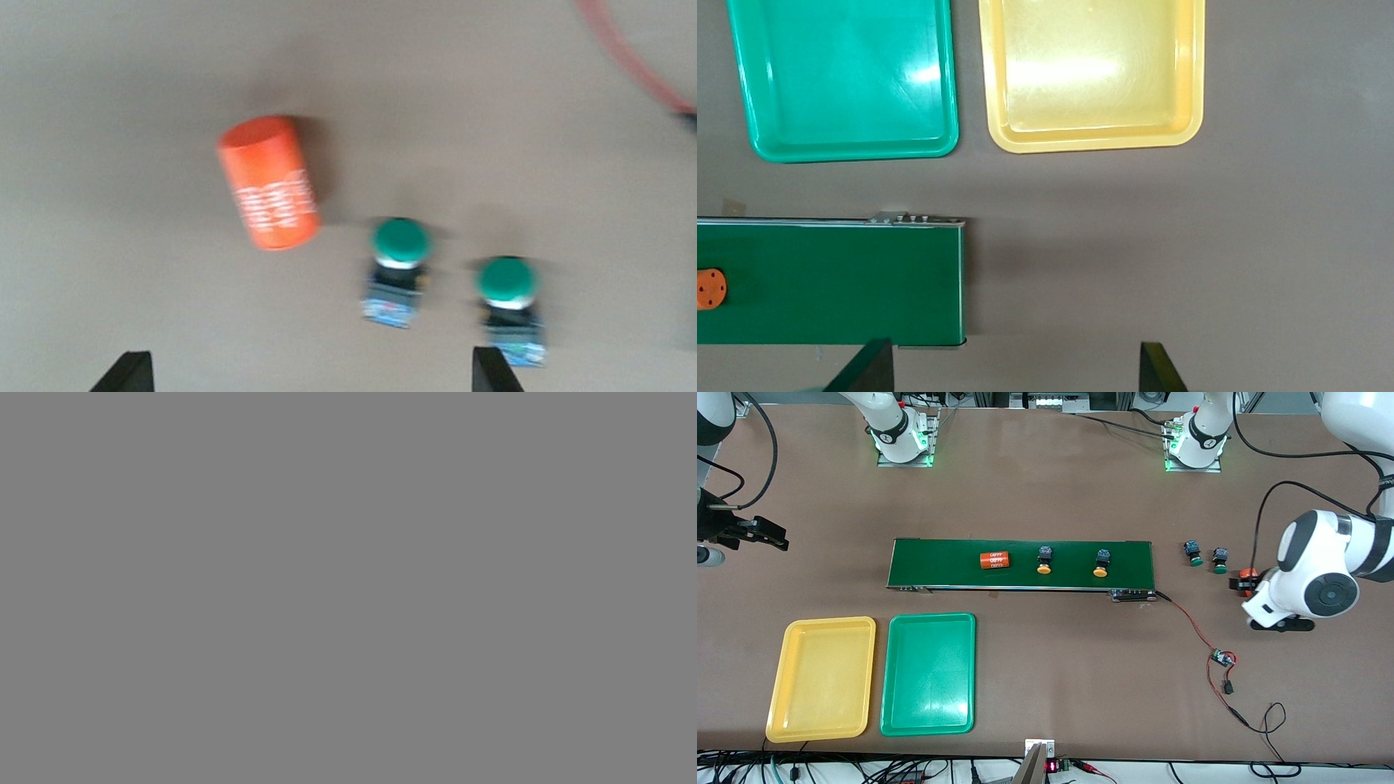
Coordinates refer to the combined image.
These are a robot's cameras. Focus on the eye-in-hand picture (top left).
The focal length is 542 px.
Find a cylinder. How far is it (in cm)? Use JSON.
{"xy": [270, 183], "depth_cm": 34.3}
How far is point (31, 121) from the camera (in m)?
0.419
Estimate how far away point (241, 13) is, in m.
0.335
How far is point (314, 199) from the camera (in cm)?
39.4
